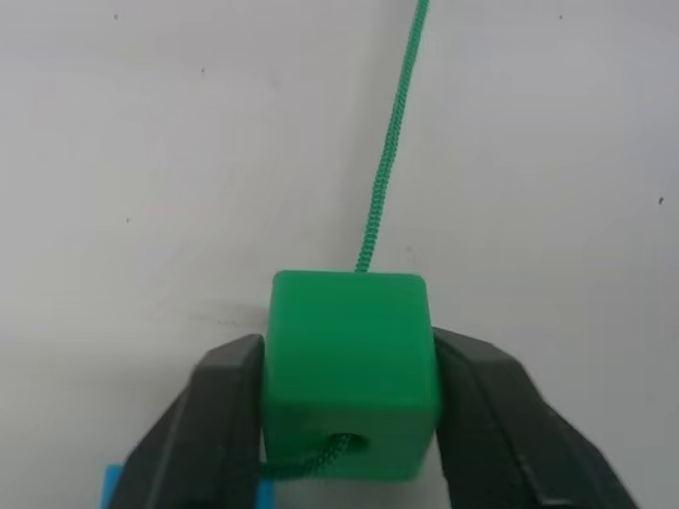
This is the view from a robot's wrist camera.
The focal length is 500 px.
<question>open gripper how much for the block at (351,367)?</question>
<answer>That'd be about 2.8 cm.</answer>
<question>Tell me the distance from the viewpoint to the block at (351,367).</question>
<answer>Maybe 8.1 cm.</answer>
